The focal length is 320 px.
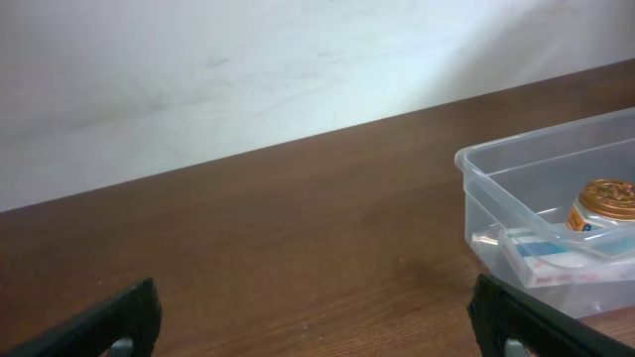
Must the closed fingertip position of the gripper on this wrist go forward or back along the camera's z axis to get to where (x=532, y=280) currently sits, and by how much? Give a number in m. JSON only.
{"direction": "forward", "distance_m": 0.129}

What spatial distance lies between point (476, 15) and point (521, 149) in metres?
0.407

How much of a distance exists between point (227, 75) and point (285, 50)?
10.9cm

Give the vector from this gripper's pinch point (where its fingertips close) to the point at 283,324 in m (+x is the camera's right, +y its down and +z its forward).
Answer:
(-0.031, 0.096, 0.191)

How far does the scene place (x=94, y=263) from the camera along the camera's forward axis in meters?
0.411

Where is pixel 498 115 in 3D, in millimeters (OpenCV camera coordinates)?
(320, -113, 569)

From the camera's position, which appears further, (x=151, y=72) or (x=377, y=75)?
(x=377, y=75)

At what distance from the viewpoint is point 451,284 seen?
293mm

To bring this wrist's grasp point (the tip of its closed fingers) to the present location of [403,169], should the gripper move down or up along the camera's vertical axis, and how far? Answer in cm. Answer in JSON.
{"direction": "up", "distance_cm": 4.9}

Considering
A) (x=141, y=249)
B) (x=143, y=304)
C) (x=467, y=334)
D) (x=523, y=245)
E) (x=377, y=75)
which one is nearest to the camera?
(x=143, y=304)

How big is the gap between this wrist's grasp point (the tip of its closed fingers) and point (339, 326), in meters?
0.205

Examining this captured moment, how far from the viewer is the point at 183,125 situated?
22.98 inches

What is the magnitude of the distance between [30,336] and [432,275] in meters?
0.407

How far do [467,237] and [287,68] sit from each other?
411mm

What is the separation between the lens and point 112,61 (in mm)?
516

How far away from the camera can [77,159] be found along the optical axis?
57.5 cm

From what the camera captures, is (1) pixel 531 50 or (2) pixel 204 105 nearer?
(2) pixel 204 105

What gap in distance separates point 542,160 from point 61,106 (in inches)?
27.26

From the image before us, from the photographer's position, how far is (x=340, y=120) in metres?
0.636

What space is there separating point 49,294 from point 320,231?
12.90 inches

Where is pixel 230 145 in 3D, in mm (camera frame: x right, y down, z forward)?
(-169, -65, 618)

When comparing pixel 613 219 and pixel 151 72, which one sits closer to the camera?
pixel 613 219

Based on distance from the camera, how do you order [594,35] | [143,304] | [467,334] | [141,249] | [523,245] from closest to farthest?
[143,304]
[523,245]
[467,334]
[141,249]
[594,35]

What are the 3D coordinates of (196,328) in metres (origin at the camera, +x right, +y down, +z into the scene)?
(-0.114, 0.140, 0.299)

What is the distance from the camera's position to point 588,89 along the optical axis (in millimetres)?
596

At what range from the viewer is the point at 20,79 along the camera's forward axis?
0.503 m

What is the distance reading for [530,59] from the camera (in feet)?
2.143
